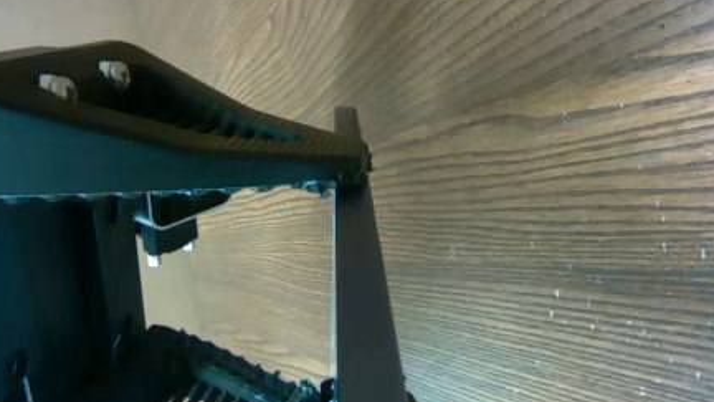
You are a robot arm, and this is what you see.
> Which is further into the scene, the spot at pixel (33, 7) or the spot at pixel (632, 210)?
the spot at pixel (33, 7)
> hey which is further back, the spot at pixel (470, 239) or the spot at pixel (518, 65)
the spot at pixel (470, 239)
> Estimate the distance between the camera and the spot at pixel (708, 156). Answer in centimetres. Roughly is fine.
17 cm
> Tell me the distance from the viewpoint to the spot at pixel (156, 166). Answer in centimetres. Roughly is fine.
10 cm
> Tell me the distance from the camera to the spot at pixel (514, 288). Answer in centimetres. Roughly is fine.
25 cm
